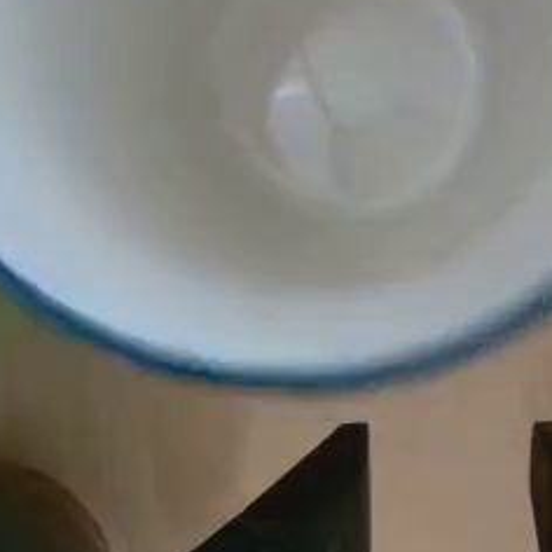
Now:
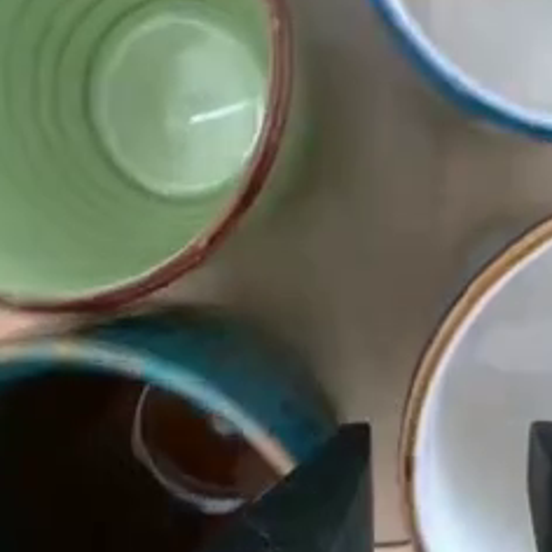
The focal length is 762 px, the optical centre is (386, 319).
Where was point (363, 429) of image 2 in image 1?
on the gripper
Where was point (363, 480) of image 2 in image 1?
on the gripper
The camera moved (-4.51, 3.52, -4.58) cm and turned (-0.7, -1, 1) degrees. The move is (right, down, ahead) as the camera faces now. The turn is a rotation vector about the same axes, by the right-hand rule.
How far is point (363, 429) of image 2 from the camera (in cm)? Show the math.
Match in image 1: it moves with the camera, so can't triangulate
Estimated depth ~ 10.4 cm
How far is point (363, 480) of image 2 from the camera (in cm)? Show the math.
Match in image 1: it moves with the camera, so can't triangulate
Estimated depth ~ 9.0 cm
